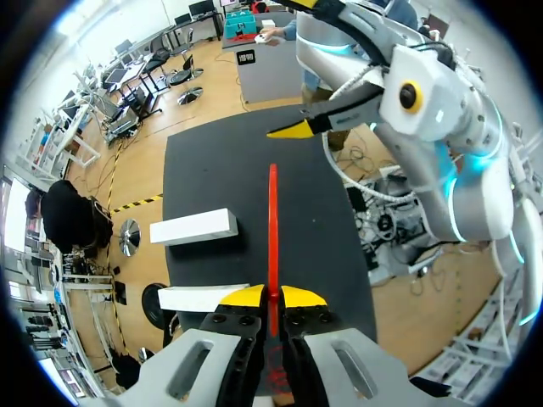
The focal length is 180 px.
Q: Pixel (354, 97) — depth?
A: 0.134 meters
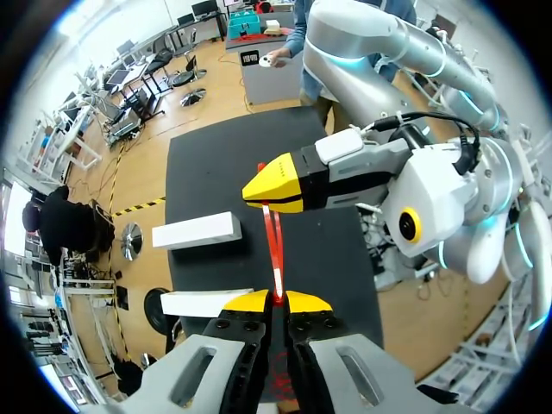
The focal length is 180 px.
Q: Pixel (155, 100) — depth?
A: 1.890 meters
